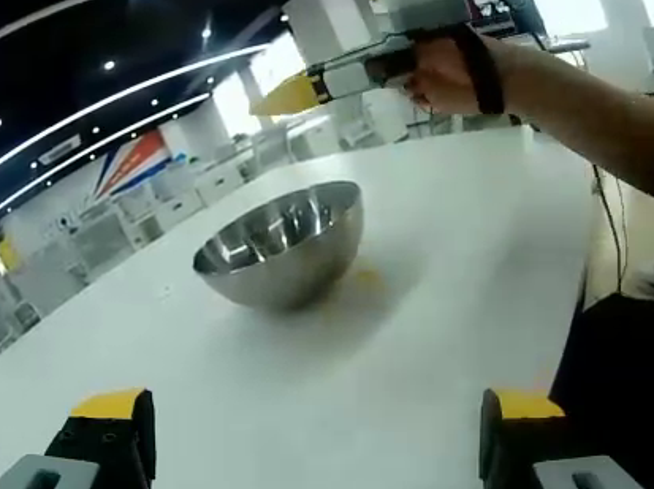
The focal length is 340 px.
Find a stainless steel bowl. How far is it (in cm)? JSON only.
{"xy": [271, 260], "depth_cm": 28.1}
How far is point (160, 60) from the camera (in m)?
4.127
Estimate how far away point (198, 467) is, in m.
0.200
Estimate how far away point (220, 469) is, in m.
0.195
